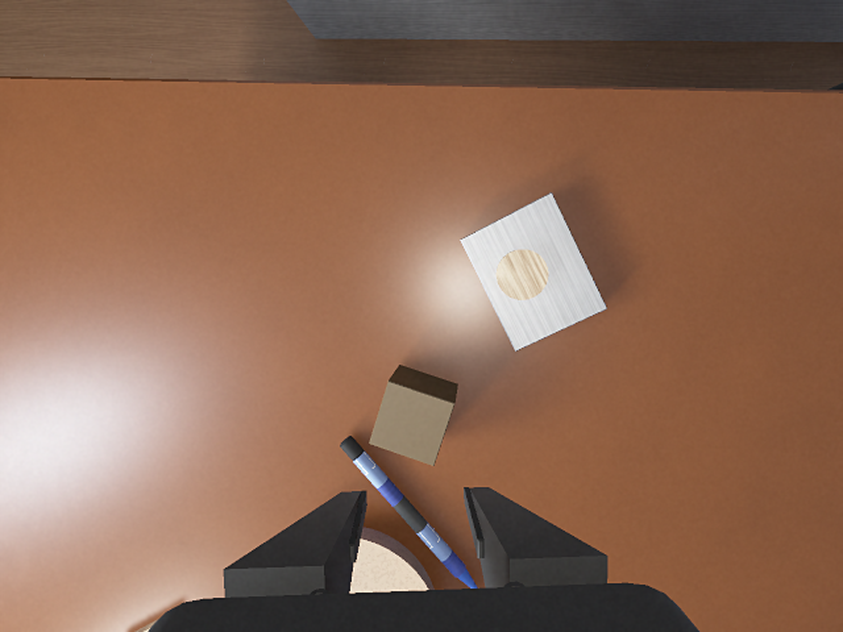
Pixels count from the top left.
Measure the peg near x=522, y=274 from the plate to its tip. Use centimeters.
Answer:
Approx. 0.6cm.
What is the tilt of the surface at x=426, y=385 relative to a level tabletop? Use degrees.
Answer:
Approx. 90 degrees.
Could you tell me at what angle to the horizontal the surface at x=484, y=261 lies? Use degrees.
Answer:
Approx. 0 degrees.
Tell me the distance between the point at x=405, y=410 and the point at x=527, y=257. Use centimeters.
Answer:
Approx. 10.0cm.
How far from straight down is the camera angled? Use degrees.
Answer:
Approx. 10 degrees.
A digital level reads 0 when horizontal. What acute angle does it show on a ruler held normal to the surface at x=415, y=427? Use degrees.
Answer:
Approx. 90 degrees.
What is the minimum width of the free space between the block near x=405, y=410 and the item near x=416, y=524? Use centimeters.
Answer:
Approx. 2.0cm.
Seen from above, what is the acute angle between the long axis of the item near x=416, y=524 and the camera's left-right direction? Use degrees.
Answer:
Approx. 49 degrees.
